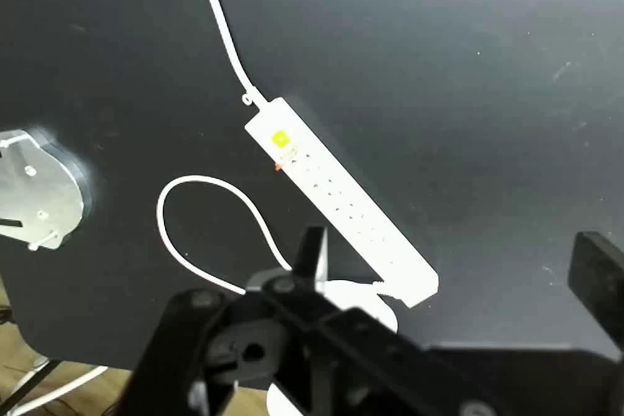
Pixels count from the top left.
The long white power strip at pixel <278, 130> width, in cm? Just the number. 6.1
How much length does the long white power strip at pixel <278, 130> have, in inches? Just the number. 12.7
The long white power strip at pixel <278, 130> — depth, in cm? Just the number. 55.7
